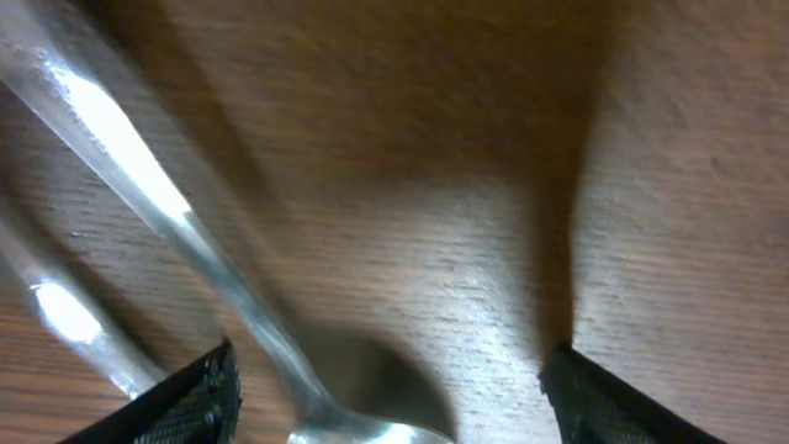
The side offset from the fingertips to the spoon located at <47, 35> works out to 5.1 centimeters to the left.
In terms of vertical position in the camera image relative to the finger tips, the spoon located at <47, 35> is further up.
